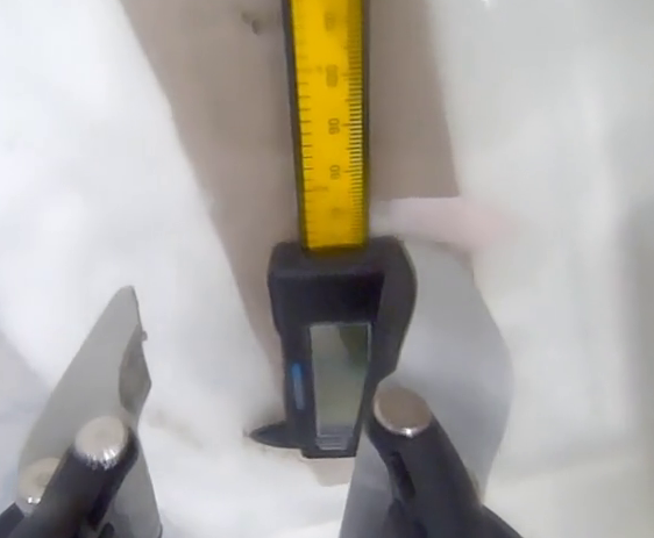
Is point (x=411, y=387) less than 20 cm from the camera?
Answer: Yes.
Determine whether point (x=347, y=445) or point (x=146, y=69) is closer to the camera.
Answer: Point (x=146, y=69).
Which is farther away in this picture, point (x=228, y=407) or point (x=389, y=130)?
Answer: Point (x=228, y=407).
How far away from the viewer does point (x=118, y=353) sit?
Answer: 10.1 cm.
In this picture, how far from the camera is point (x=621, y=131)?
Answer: 13.0 cm.
